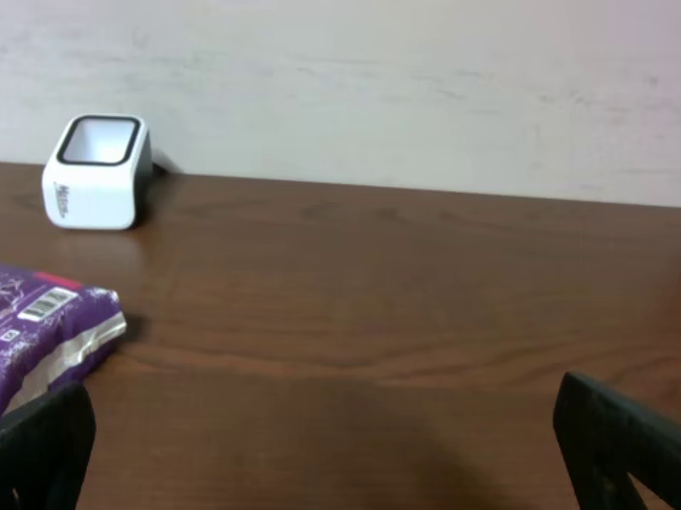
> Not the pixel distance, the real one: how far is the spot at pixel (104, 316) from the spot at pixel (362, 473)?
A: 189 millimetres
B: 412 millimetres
A
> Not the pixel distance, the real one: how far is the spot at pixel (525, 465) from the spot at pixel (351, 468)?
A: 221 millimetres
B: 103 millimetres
B
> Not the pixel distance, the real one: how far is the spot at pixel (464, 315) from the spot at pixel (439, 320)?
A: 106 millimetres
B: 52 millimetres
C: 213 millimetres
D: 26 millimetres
D
